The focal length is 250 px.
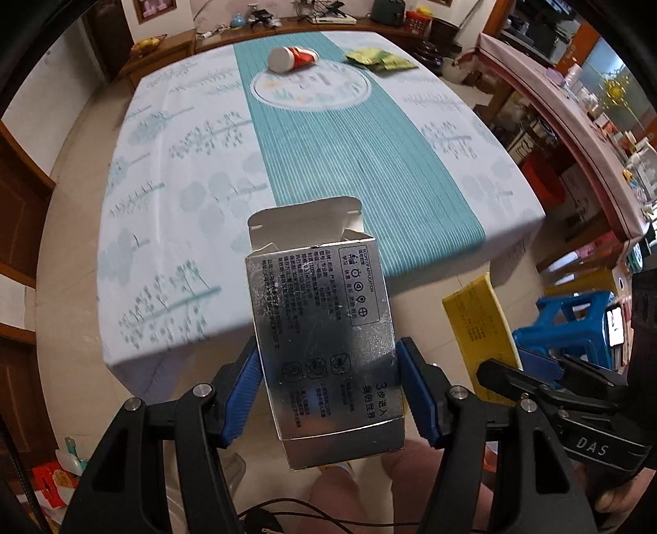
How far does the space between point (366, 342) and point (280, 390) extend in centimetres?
4.2

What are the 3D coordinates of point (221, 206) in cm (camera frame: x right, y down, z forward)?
(-11.4, -7.7, 24.7)

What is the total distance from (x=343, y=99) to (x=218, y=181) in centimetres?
22.8

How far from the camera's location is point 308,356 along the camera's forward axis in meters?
0.102

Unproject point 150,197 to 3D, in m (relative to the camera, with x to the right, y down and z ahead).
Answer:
(-0.219, -0.100, 0.244)

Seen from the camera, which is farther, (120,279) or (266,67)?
(266,67)

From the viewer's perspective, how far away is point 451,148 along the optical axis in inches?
12.01

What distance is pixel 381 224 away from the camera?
0.254 m

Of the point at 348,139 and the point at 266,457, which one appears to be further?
the point at 266,457

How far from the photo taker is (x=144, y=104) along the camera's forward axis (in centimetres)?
30.5

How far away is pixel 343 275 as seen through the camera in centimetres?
10.7

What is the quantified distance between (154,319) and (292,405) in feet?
0.626

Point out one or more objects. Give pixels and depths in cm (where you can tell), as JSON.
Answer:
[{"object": "blue plastic stool", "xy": [575, 325]}, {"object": "table", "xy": [173, 173], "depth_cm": 25.6}, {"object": "green snack bag", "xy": [380, 58]}, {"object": "silver cardboard box", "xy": [322, 341], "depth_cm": 10.3}]

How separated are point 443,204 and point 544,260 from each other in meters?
1.235

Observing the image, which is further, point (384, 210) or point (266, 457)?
point (266, 457)

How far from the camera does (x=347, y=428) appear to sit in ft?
0.319

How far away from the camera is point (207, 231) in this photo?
0.237 m

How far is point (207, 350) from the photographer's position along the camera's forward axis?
0.229 meters
